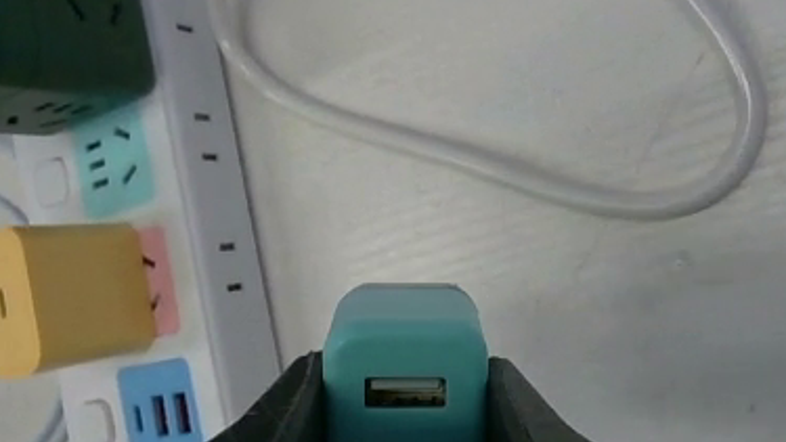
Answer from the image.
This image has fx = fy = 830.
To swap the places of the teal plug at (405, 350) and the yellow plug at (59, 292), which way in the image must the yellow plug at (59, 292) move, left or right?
right
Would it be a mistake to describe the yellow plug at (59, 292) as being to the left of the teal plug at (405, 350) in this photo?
no
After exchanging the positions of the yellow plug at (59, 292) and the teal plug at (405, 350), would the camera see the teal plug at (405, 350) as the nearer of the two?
no
